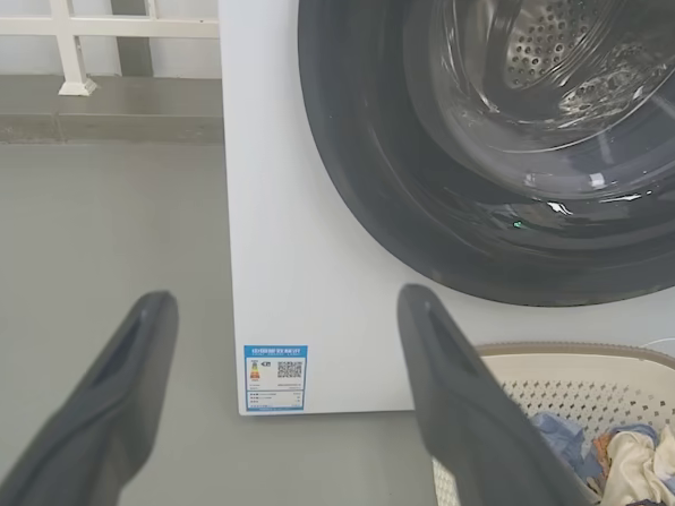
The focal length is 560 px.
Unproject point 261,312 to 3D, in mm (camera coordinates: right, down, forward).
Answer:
(-73, 58, 538)

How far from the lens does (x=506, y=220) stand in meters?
0.48

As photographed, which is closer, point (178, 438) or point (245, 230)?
point (245, 230)

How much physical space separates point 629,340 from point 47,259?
31.03 inches

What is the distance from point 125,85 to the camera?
3.971 feet

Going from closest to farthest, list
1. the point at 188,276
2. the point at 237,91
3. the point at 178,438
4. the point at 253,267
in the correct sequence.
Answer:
1. the point at 237,91
2. the point at 253,267
3. the point at 178,438
4. the point at 188,276

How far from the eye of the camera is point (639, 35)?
464 millimetres

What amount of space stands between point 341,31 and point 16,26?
1.01m

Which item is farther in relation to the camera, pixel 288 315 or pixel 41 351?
pixel 41 351

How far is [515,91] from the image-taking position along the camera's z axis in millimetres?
481

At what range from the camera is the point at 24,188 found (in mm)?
984

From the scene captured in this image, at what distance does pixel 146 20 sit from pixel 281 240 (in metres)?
0.80

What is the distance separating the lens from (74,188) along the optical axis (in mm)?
998

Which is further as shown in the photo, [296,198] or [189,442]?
[189,442]

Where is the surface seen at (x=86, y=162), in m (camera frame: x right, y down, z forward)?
(-0.503, -0.180, 1.079)

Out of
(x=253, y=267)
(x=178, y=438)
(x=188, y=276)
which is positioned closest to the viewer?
(x=253, y=267)

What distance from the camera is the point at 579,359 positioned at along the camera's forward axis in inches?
24.17

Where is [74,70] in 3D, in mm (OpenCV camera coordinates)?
(-566, -391, 1137)

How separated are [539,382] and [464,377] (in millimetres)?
580

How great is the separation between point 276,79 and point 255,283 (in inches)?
7.62

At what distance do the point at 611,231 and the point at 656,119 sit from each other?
11.1 cm

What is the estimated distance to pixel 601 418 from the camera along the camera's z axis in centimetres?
64.9

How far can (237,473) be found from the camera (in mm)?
596
